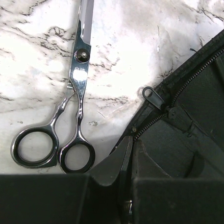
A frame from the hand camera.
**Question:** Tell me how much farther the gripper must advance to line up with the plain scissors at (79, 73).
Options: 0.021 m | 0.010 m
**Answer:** 0.021 m

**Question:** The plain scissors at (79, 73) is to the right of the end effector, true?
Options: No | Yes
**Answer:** No

